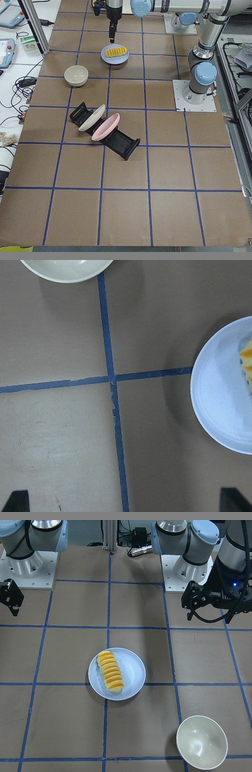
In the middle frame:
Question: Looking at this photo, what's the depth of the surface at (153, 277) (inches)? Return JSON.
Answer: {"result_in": 17.9}

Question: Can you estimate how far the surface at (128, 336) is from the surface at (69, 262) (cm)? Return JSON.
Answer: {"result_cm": 13.7}

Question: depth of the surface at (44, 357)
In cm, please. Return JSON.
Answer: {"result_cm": 45.7}

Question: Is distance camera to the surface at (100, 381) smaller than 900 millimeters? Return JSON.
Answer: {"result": true}

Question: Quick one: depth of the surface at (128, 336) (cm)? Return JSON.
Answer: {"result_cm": 46.2}

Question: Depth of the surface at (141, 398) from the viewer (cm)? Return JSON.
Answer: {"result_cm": 47.4}

